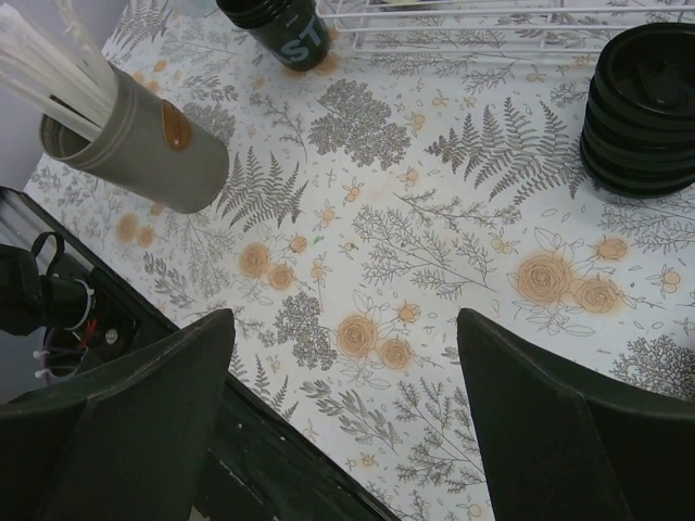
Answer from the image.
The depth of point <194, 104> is 0.558 metres.
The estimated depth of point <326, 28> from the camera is 0.471 metres.
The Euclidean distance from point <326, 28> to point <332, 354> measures 0.354 metres.
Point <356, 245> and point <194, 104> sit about 0.314 metres from each other.
